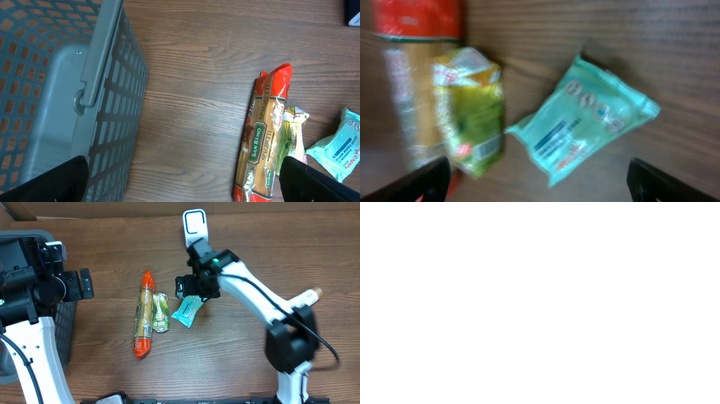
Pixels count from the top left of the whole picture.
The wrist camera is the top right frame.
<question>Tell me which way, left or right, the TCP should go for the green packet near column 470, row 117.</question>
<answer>left</answer>
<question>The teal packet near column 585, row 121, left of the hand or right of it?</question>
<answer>right</answer>
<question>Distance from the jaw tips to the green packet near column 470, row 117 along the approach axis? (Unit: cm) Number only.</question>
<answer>8.9</answer>
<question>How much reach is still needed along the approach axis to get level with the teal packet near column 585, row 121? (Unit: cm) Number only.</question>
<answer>5.9</answer>
